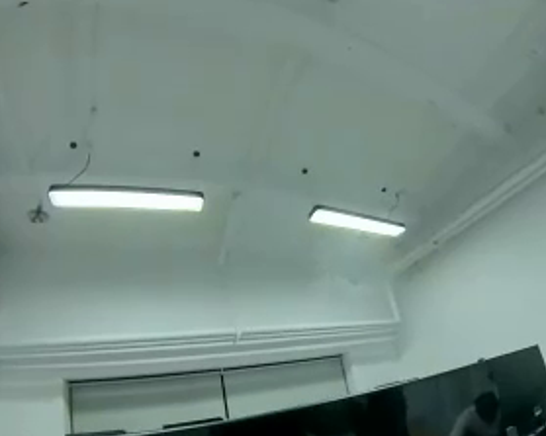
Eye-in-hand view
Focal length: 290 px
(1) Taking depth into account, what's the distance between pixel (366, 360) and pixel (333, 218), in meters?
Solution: The distance is about 2.427 m.
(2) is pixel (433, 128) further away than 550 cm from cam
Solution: no
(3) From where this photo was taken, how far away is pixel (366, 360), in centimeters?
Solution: Roughly 379.5 cm.
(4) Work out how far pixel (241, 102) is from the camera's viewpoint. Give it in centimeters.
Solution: 250.5 cm, roughly.
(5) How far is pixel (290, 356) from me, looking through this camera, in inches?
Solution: About 142.3 in from the camera.
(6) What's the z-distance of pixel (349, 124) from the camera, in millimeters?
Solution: Around 2763 mm.
